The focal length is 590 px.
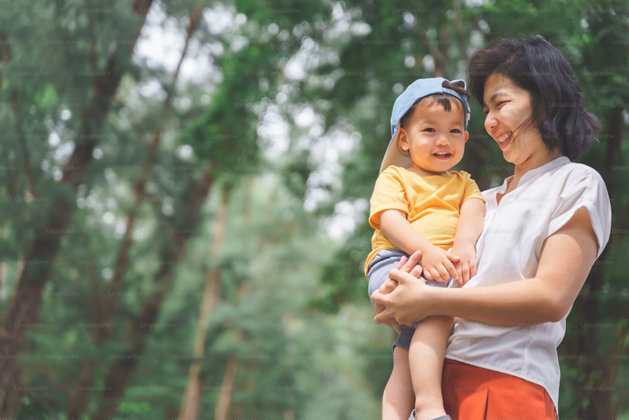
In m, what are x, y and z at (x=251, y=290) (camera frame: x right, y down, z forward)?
(-2.22, 2.86, 20.78)

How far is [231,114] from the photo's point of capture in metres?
8.85

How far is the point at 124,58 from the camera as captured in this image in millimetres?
9008

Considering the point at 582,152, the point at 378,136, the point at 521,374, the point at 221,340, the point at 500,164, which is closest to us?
the point at 521,374

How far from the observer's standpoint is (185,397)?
16188mm

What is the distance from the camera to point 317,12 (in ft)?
26.9

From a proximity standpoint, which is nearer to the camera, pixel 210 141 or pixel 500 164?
pixel 500 164

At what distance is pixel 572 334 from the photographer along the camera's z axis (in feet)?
19.6

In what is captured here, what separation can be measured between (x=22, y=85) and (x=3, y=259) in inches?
96.4

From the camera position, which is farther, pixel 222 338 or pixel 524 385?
pixel 222 338

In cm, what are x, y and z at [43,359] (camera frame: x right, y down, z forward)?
(-466, 257, 1005)

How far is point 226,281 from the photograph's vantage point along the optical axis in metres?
18.4

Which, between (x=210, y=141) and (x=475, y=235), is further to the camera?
(x=210, y=141)

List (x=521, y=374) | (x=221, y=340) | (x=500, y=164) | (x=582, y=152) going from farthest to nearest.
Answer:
1. (x=221, y=340)
2. (x=500, y=164)
3. (x=582, y=152)
4. (x=521, y=374)

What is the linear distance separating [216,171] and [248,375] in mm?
12467

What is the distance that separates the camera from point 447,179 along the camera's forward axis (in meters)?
2.16

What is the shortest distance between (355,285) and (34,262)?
522cm

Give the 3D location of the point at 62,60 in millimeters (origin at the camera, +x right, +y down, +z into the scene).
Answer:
(-3456, -2045, 8031)

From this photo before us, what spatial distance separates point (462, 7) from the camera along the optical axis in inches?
289

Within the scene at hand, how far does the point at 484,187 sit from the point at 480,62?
5.82 m

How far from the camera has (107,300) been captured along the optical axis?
11.7 m

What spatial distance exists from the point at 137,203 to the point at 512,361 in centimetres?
1066

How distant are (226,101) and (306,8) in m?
1.81
